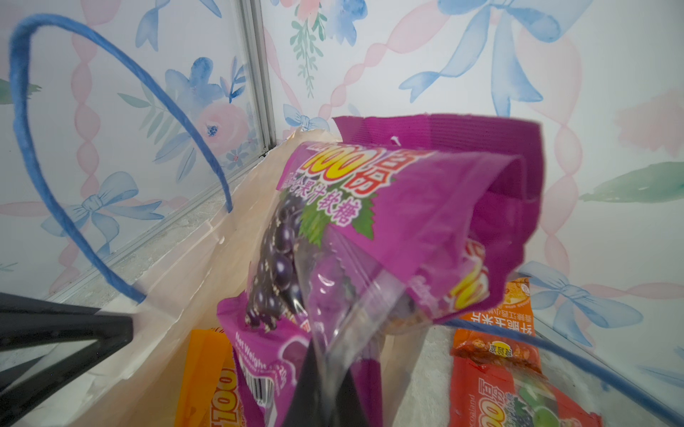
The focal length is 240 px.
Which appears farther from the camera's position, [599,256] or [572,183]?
[599,256]

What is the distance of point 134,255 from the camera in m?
0.452

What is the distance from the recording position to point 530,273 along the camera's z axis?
1.350 ft

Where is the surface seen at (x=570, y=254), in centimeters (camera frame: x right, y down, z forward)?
(36.1, 5.6, 35.4)

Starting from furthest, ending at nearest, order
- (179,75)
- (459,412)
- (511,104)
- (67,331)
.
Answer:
(179,75) → (459,412) → (511,104) → (67,331)

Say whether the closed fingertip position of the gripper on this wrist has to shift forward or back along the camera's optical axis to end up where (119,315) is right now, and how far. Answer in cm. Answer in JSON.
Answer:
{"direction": "forward", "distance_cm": 4.2}

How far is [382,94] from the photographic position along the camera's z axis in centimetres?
40.7

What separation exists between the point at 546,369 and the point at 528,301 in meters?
0.104

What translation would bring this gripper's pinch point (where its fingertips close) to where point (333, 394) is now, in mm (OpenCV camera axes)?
(1, -5, -30)

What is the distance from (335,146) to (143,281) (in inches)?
5.32

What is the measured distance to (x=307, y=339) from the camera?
91 millimetres

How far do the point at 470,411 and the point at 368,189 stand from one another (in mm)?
389

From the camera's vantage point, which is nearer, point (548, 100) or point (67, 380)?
point (67, 380)

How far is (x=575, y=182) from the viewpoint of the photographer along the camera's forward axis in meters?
0.305

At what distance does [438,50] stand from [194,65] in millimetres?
421

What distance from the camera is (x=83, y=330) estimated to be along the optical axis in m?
0.125

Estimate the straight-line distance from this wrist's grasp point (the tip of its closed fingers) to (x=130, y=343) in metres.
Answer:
0.133

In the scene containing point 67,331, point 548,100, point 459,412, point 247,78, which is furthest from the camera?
point 247,78

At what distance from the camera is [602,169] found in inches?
11.11

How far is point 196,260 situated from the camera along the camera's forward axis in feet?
0.509

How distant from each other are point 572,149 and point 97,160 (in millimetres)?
687

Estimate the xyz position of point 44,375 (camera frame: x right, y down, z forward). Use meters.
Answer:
(-0.140, 0.075, 0.118)

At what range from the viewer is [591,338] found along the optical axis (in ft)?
1.325

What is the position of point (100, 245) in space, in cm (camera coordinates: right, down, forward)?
(-44.4, 5.9, 47.1)

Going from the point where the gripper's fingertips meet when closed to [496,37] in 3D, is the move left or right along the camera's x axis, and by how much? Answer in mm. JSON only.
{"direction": "right", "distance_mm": 196}

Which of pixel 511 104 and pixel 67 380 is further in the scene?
pixel 511 104

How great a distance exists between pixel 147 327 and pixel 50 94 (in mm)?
374
